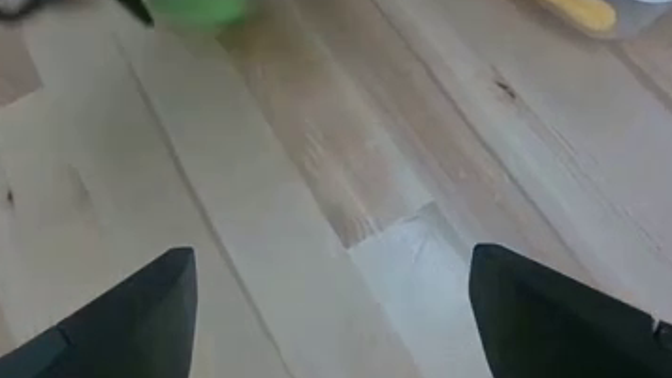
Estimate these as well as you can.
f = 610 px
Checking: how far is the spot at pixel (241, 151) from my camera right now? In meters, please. ~0.277 meters.
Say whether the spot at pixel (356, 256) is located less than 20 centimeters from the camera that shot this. No.
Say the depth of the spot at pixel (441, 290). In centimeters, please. ~25.4 centimeters.
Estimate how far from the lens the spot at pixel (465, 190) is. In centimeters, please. ~26.9 centimeters.
